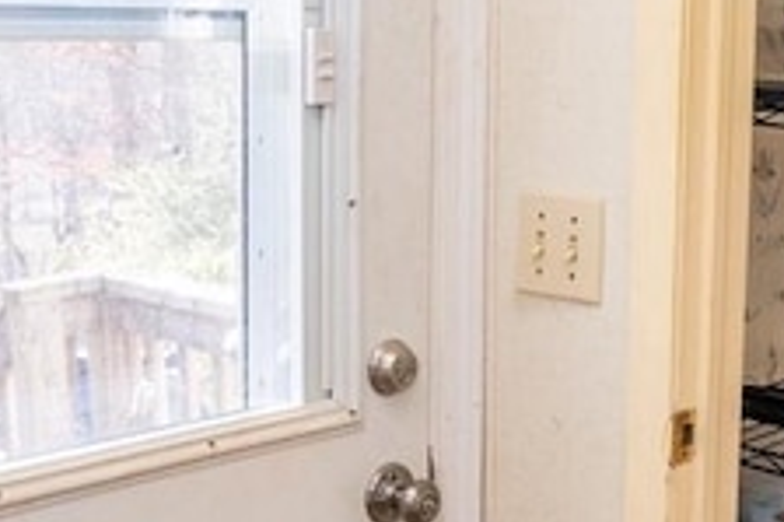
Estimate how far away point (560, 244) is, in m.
1.660
